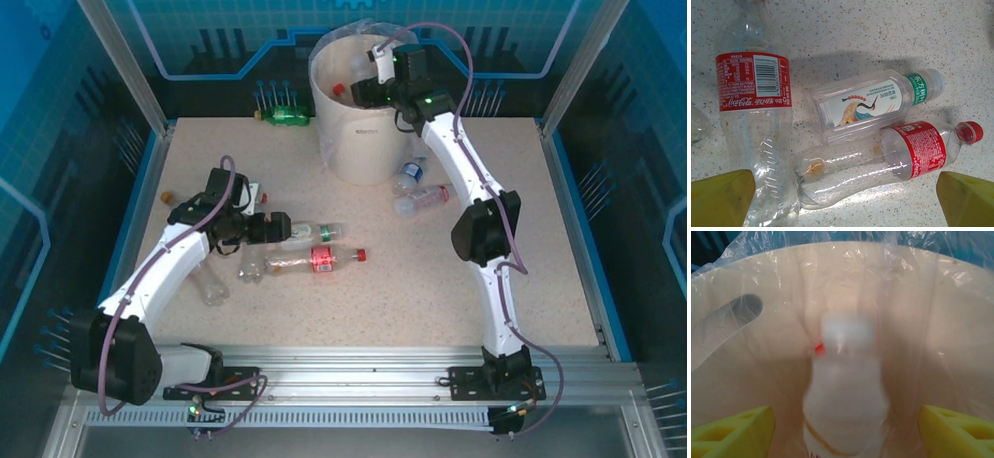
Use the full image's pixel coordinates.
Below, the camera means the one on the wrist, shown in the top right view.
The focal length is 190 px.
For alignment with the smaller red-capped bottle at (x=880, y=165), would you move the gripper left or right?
Right.

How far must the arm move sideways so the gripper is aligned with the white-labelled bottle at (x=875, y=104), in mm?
Right: 29 mm.

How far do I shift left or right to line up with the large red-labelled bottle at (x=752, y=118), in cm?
Left: 7.5 cm.

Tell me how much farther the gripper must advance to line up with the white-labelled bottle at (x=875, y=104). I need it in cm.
Roughly 9.6 cm.

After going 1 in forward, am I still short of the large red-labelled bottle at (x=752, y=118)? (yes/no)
Yes.

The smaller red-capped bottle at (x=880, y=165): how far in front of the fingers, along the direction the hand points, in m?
Roughly 0.077 m.

